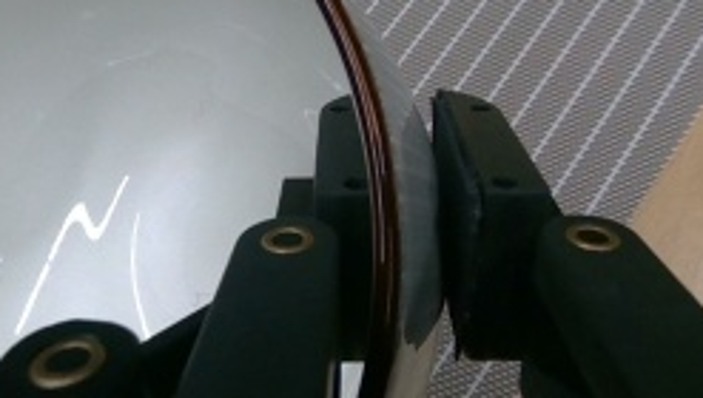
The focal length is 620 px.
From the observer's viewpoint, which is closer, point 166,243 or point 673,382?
point 673,382

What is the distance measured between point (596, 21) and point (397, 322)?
192 mm

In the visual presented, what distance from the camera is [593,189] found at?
21.0 cm

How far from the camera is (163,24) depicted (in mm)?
169

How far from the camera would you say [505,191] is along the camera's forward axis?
0.084 metres

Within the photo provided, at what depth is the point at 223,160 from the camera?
18.1cm

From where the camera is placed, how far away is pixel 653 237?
202 millimetres

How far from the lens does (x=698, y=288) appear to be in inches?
7.68

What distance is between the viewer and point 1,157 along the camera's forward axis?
18.2cm

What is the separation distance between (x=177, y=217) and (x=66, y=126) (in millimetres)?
42

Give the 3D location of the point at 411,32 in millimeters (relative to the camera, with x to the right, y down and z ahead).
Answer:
(24, -67, 244)

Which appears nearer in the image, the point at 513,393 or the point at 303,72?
the point at 303,72

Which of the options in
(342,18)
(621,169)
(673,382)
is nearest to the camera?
(673,382)

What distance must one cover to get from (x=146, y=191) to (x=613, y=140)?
157 mm

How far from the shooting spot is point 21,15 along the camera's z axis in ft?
0.538

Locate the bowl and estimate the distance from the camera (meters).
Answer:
(55,143), 0.185 meters

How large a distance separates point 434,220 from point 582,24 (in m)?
0.167

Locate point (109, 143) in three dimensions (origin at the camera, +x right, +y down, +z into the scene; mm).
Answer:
(-72, -17, 187)
